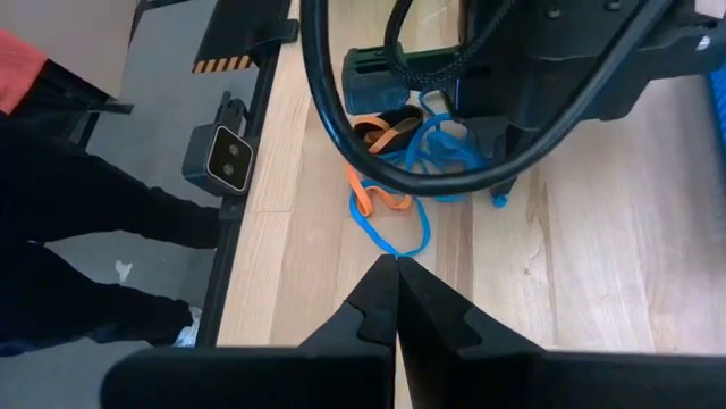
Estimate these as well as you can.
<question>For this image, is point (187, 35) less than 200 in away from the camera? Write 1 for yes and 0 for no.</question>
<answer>1</answer>
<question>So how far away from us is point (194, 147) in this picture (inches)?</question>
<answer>Estimated at 11.1 in.</answer>
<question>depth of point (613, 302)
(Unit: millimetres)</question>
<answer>That's 209 mm.</answer>
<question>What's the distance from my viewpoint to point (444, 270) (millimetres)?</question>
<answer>It's 244 mm away.</answer>
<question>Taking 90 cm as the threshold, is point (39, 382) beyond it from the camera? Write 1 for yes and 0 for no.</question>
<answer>1</answer>
